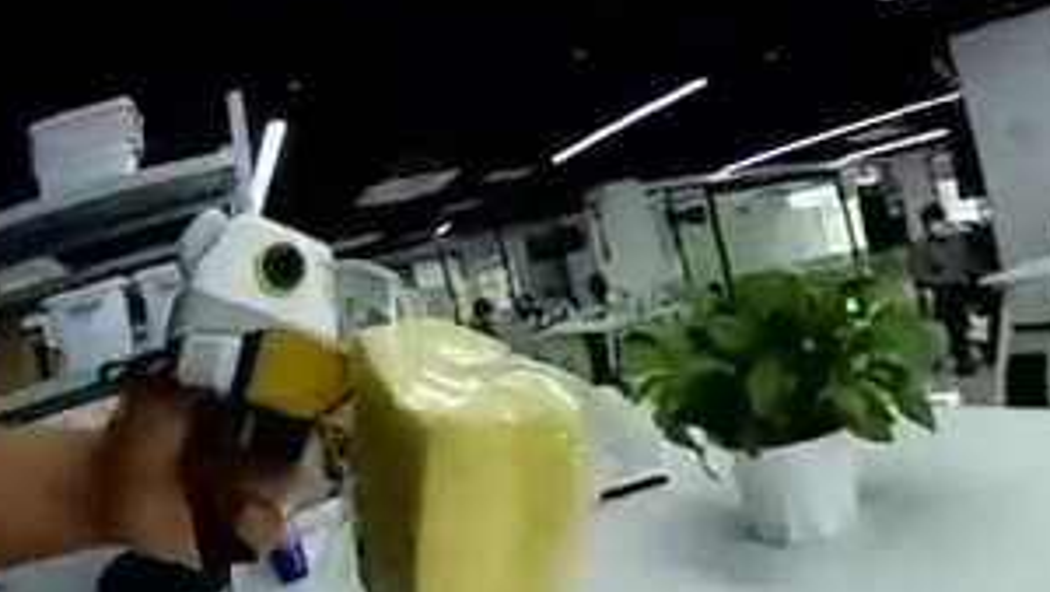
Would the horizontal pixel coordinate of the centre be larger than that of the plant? no
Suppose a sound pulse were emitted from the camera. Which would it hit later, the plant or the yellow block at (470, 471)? the plant
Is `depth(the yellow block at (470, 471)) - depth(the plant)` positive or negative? negative
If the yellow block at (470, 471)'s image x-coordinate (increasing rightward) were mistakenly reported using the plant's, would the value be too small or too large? too large
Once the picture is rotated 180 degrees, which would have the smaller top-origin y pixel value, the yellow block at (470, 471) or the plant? the yellow block
